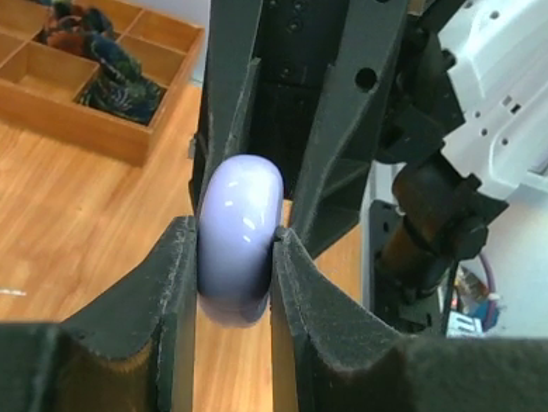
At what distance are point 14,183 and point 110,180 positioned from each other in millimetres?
90

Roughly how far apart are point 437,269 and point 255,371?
0.652ft

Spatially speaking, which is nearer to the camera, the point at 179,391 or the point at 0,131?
the point at 179,391

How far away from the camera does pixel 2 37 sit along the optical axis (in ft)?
1.905

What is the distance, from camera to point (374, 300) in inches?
21.10

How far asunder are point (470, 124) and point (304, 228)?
32.6cm

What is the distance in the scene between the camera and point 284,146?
9.02 inches

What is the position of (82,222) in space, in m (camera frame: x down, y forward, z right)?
(0.015, 0.495, -0.176)

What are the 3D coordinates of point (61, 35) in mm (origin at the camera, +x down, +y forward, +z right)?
(-186, 575, -234)

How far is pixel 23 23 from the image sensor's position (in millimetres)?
644

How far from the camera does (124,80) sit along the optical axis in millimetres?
552

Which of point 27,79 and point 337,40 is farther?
point 27,79

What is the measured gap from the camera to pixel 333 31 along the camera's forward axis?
20.8 cm

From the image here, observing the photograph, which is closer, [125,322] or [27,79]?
[125,322]

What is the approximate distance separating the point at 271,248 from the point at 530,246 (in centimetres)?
63.8

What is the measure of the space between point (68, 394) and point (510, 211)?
2.500 ft

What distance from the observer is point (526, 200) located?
768 mm

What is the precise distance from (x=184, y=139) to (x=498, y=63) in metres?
0.371

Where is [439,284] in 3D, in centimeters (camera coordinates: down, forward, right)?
(7.6, 55.8, 16.1)

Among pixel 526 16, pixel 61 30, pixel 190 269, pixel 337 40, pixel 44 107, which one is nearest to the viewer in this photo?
pixel 190 269

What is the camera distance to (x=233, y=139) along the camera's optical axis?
18.5cm

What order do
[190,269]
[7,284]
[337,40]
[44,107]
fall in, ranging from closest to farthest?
[190,269] < [337,40] < [7,284] < [44,107]

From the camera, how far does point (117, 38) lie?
656 mm
